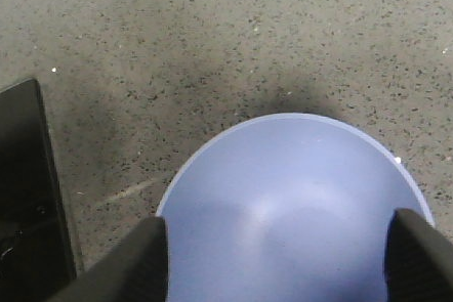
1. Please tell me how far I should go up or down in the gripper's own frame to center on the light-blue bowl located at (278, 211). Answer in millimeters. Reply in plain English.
It's 101 millimeters down.
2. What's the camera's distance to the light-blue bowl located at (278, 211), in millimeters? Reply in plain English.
I'd estimate 321 millimeters.
